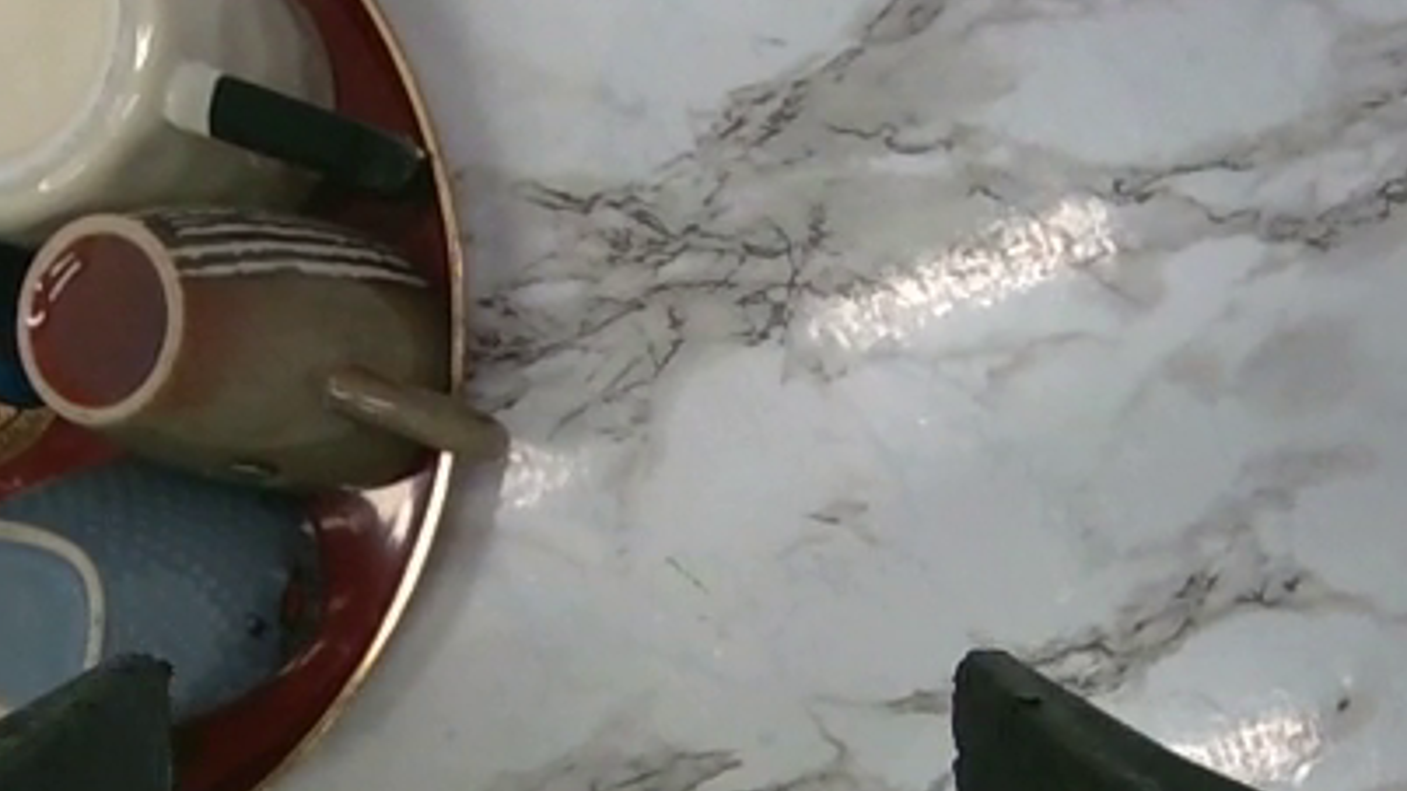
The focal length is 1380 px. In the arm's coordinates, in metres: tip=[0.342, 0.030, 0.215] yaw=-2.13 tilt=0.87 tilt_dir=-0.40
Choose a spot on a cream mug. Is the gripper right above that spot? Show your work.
Cream mug: at (47, 47)
Where the gripper would land: (741, 574)
Gap right in the picture: about -0.129 m
Gap up in the picture: about 0.112 m
Picture right, in the arm's axes = (cos(yaw), sin(yaw)) = (cos(-2.13), sin(-2.13)) = (-0.531, -0.848)
Picture up, in the arm's axes = (-sin(yaw), cos(yaw)) = (0.848, -0.531)
Move = gap right * picture right + gap up * picture up = -0.129 * (-0.531, -0.848) + 0.112 * (0.848, -0.531) = (0.163, 0.050) m
Target = tip + move = (0.342, 0.030) + (0.163, 0.050) = (0.505, 0.080) m
Distance to move = sqrt(0.163^2 + 0.050^2) = 0.170 m
Lined up (within 0.02 m)? 0.170 >= 0.02, so no
